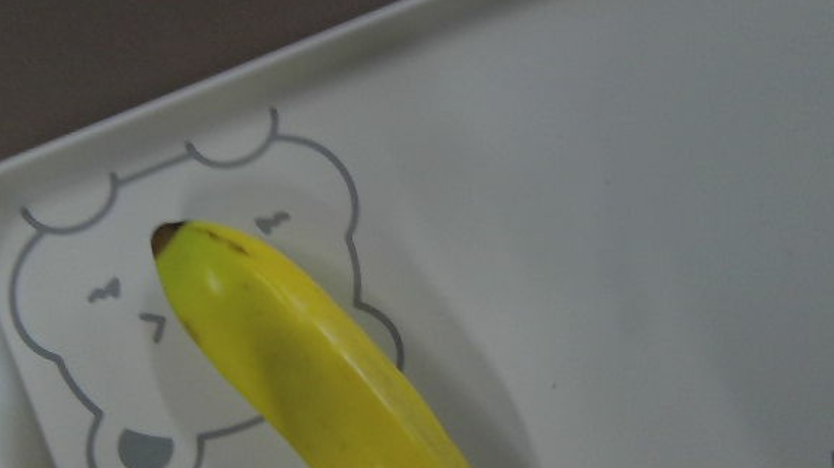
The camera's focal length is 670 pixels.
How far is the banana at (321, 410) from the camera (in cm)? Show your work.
True size ≈ 3.2 cm
Endpoints: (286, 440), (385, 357)
Apparent size = √((385 − 286)² + (440 − 357)²) = 129 px
Depth = focal length × true size / apparent size = 670 × 3.2 / 129 = 16.6 cm
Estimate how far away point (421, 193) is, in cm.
20.6
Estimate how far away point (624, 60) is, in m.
0.21
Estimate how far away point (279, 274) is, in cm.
17.1
